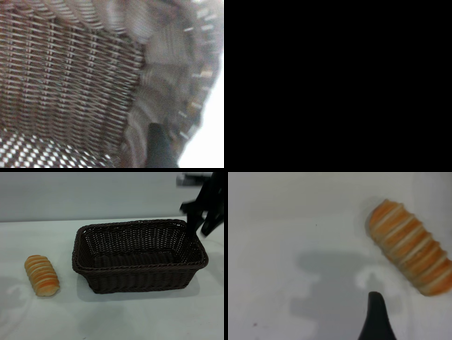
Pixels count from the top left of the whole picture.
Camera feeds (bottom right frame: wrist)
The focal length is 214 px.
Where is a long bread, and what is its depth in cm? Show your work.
Location: (410, 260)
Edge pixels: (394, 264), (430, 233)
Size in the image = √((430 - 394)² + (264 - 233)²) = 48 px
Actual size ≈ 6.5 cm
Depth = focal length × actual size / size in the image = 214 × 6.5 / 48 = 29.0 cm
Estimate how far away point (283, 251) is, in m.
0.319
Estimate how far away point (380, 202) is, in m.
0.338
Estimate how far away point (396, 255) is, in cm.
29.5
